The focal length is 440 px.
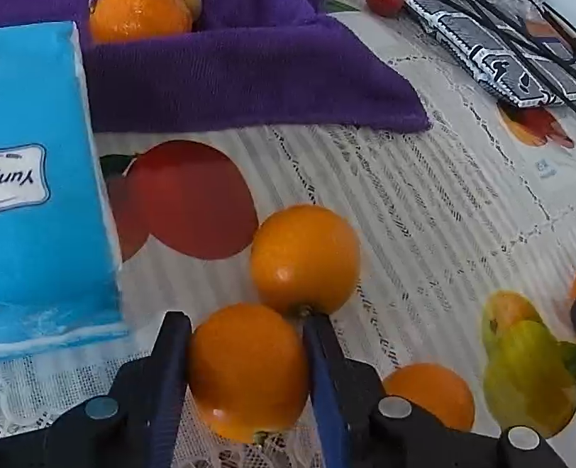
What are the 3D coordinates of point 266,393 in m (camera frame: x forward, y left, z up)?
(0.094, 0.004, -0.036)

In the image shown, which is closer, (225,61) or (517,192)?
(225,61)

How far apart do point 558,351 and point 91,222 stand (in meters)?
0.18

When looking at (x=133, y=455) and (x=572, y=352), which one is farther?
(x=572, y=352)

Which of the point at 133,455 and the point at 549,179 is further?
the point at 549,179

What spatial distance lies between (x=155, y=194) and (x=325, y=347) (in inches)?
3.33

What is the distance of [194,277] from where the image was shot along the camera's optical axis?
5.39 inches

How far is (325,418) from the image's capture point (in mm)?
88

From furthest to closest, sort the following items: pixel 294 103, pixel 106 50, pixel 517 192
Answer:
pixel 517 192 > pixel 294 103 > pixel 106 50

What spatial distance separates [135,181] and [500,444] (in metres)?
0.14

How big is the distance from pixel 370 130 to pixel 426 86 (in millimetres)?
60

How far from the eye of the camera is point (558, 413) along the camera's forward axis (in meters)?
0.14

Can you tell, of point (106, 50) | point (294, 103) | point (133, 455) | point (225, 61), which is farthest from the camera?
point (294, 103)

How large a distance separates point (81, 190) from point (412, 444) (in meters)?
0.08

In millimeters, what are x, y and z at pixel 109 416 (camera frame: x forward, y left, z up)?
(70, 32, -34)

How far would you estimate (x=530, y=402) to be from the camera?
14.2cm

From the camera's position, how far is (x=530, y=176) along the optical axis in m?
0.21

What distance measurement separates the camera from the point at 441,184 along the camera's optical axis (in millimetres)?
189

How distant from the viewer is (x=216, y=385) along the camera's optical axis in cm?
9.4

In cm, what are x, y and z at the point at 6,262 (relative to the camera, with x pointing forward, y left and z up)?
(6.8, 5.1, -0.6)

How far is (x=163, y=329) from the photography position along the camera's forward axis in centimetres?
10.3

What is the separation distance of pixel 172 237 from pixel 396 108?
4.85 inches

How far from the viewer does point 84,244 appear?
7.5 centimetres
